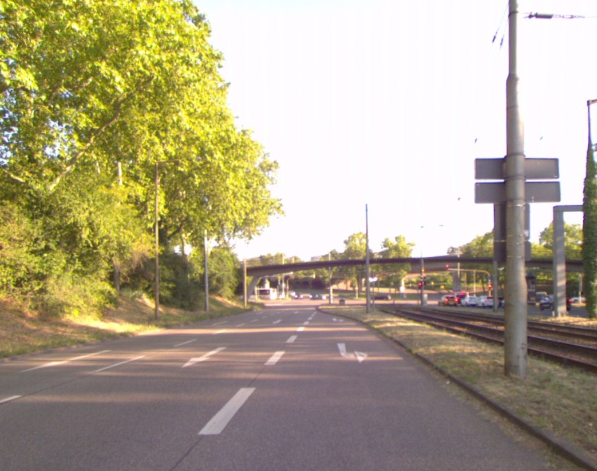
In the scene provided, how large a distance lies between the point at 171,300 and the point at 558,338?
31.9 metres

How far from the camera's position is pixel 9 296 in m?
24.1

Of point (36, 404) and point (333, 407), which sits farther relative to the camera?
point (36, 404)

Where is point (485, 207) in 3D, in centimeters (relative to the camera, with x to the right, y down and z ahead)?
(303, -43, 839)

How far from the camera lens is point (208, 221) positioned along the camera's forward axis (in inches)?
1910

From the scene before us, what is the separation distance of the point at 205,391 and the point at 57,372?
212 inches

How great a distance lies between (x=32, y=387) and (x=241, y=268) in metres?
59.6

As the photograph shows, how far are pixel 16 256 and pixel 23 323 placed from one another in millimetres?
3755

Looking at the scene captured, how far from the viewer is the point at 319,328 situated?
24.9 metres

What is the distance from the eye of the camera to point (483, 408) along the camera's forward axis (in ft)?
21.6

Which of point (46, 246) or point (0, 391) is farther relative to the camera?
point (46, 246)

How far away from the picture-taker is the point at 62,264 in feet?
78.6

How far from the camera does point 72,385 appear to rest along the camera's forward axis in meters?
10.5

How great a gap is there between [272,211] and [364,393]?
197 ft

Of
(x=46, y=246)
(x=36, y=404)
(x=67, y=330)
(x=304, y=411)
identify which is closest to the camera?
(x=304, y=411)

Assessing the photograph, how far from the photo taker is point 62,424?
7.11 meters

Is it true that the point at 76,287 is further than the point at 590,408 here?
Yes

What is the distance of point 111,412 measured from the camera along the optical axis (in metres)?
7.77

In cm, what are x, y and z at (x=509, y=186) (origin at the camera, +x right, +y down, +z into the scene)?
(330, -74, 814)

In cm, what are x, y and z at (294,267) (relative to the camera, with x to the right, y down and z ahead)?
(-40, 512, 7768)

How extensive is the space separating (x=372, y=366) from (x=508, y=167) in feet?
18.2

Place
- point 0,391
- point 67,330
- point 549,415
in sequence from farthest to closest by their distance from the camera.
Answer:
1. point 67,330
2. point 0,391
3. point 549,415

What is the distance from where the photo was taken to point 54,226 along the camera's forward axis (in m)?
26.4
